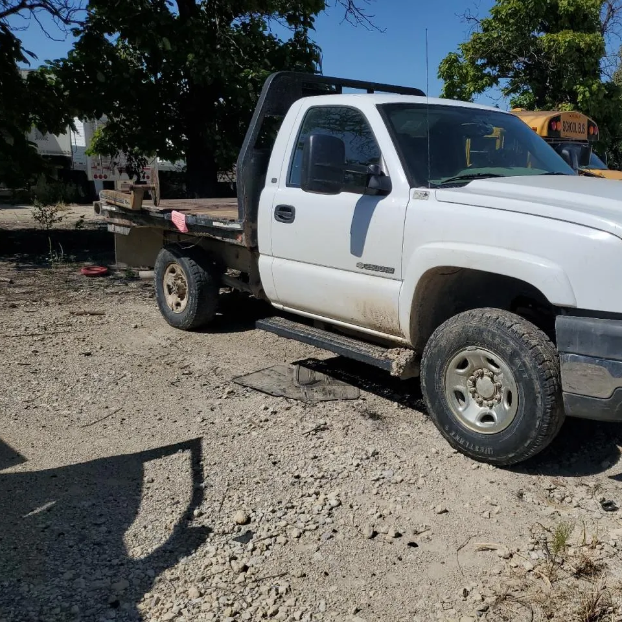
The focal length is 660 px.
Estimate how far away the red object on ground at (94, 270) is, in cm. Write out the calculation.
Opposite edges: (80, 271), (108, 271)
True size ≈ 38.6 cm
Apparent size = 108 − 80 = 28 px
Depth = focal length × true size / apparent size = 660 × 38.6 / 28 = 909.9 cm
